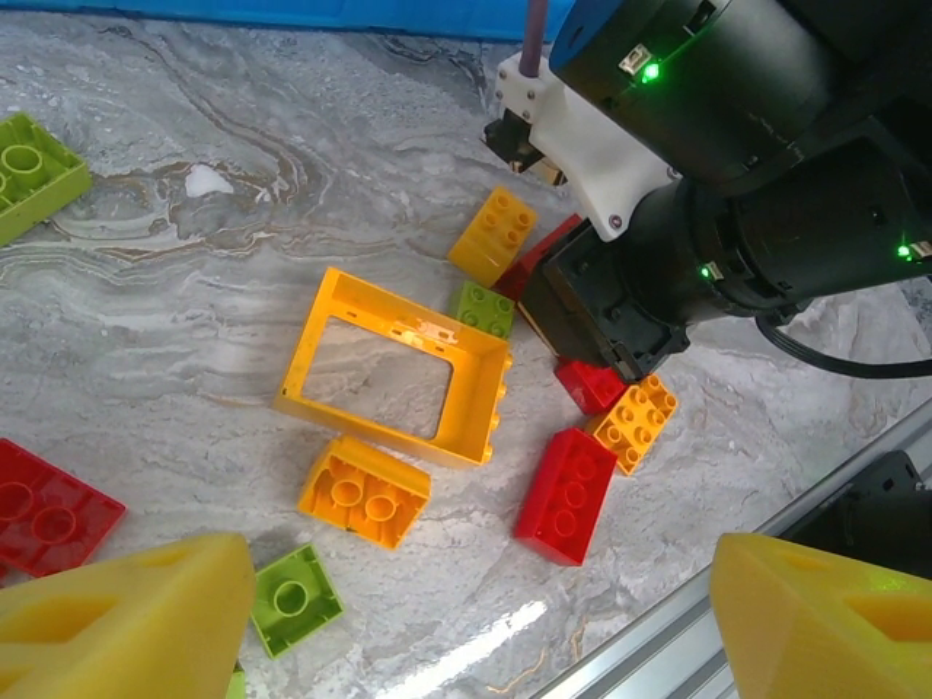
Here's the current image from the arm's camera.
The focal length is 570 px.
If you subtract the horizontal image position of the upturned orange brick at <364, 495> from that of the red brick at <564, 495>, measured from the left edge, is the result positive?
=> Yes
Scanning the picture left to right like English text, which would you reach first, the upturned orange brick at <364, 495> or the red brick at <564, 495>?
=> The upturned orange brick
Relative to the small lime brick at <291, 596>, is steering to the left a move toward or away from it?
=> Toward
